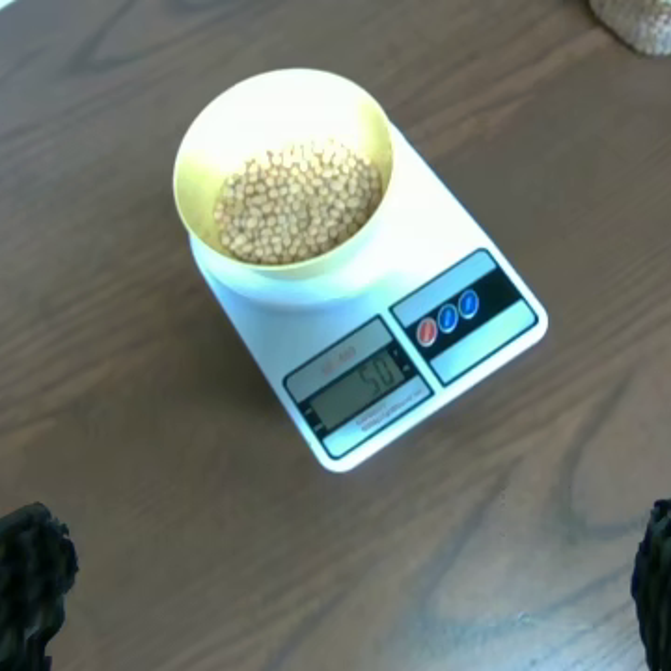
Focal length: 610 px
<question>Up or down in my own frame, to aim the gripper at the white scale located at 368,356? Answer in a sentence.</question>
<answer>In gripper coordinates, the vertical direction toward the white scale located at 368,356 is down.</answer>
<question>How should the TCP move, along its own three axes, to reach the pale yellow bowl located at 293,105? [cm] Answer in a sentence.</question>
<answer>Measured from the fingertips in the tool frame, the pale yellow bowl located at 293,105 lies 3.7 cm to the left, 3.9 cm up and 29.5 cm forward.</answer>
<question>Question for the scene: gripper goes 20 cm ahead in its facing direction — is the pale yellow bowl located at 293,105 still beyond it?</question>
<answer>yes</answer>
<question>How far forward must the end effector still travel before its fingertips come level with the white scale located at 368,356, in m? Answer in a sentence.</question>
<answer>Along the tool axis, the white scale located at 368,356 sits beyond the tool tip by 0.230 m.</answer>
